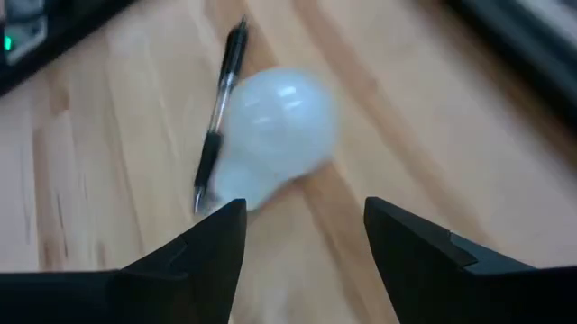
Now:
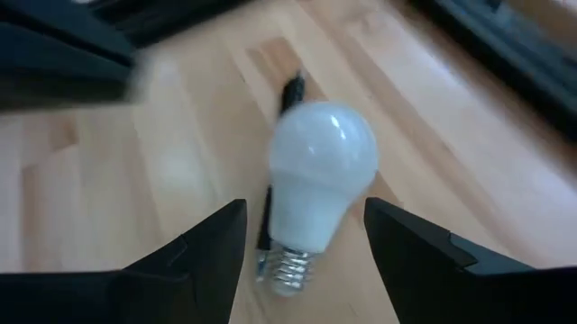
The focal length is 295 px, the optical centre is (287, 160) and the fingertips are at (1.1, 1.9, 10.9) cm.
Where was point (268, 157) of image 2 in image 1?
[215, 112]
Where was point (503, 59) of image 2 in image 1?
out of view
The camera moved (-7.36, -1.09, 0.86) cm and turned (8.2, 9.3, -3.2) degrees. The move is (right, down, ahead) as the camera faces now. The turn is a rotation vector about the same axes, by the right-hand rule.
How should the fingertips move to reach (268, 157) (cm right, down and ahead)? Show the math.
Match in image 1: (215, 112)
Lens distortion: small
With the camera's turn undone = (215, 112) rotated by (-8.2, -9.3, 3.2) degrees = (165, 148)
Disparity in x = 165 - 268 = -103 px
Pixels from centre = 165 - 287 = -122 px
Depth = (focal length * move right - pixels from centre * move ahead) / disparity = (295 * (-7.36) - (-122) * 0.86) / (-103) = (-2171.2 - (-104.92)) / (-103) = -2066.28 / (-103) = 20.1 cm
Right of the camera = (x - centre x) * depth / focal length = (268 - 287) * 20.1 / 295 = -1.3 cm
Down from the camera = (y - centre y) * depth / focal length = (157 - 160) * 20.1 / 295 = -0.2 cm
From the fingertips = (right, down, depth) - fingertips = (-1.3, -0.2, 20.1) - (1.1, 1.9, 10.9) = (-2.4, -2.1, 9.2) cm
Would closing now pinch that exact spot? no
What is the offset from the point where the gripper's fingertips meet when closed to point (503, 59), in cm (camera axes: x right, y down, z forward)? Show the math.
Match in image 1: out of view, so can't triangulate
Estimated depth: about 18.8 cm
Right of the camera: about 14.0 cm
Down from the camera: about -6.5 cm
From the fingertips = (right, down, depth) - fingertips = (14.0, -6.5, 18.8) - (1.1, 1.9, 10.9) = (12.9, -8.4, 7.9) cm
Would closing now pinch that exact spot? no
